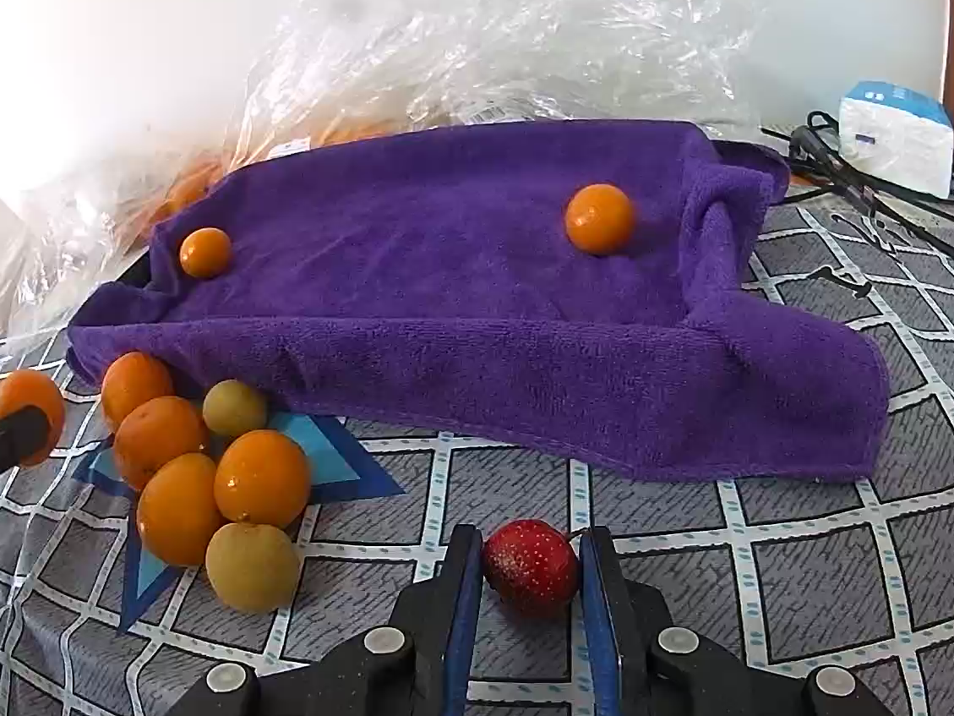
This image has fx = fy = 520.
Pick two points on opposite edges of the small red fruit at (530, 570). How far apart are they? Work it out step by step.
Actual span ≈ 2.3 cm
Edge pixels: (530, 518), (530, 618)
Apparent span = 618 − 518 = 100 px
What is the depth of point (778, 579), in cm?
11.8
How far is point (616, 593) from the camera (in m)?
0.088
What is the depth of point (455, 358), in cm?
15.0
